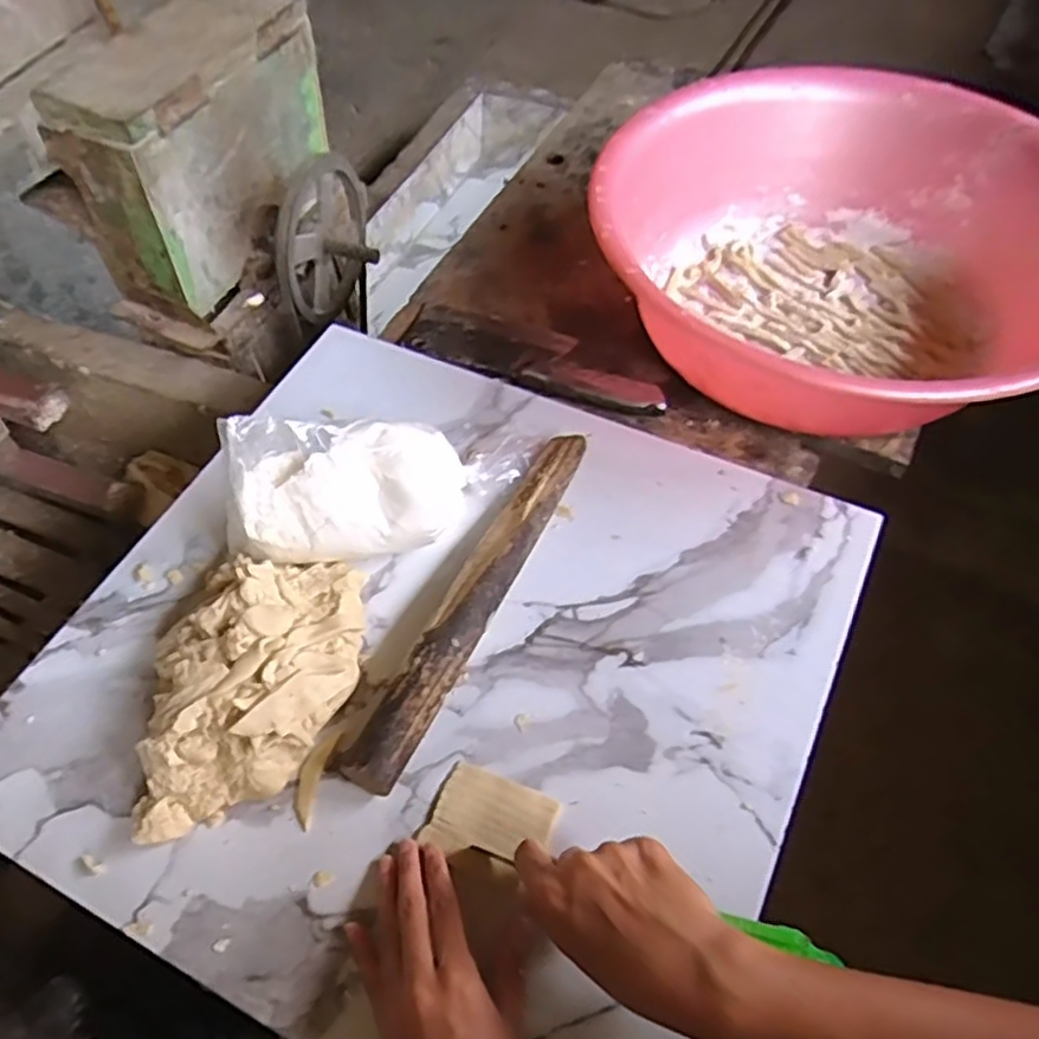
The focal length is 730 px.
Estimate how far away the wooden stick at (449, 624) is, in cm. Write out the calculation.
Edge pixels: (583, 439), (355, 785)
True size ≈ 28.9 cm
Size in the image = √((583 − 355)² + (785 − 439)²) = 414 px
Depth = focal length × true size ÷ size in the image = 730 × 28.9 ÷ 414 = 51.0 cm
